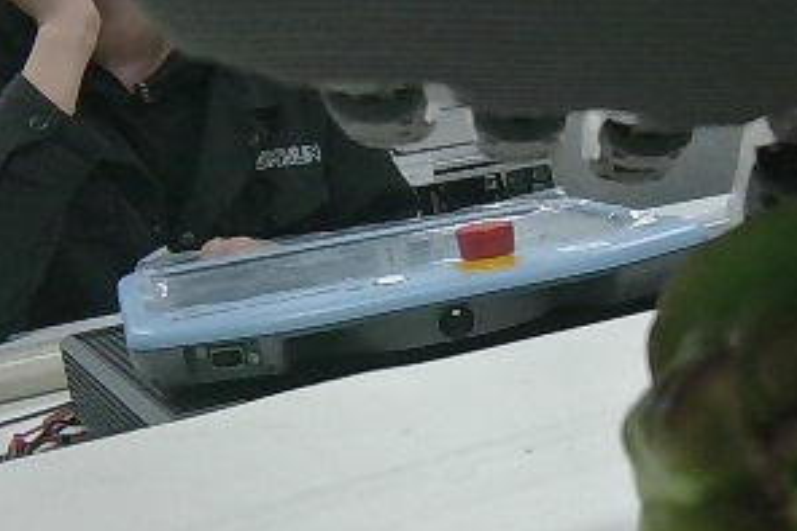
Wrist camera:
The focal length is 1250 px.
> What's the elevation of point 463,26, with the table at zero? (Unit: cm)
It's 13.6 cm up.
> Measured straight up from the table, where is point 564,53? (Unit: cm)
Its height is 13.4 cm.
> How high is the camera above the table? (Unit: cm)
The camera is at 13.8 cm.
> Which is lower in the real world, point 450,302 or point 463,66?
Point 450,302 is lower.
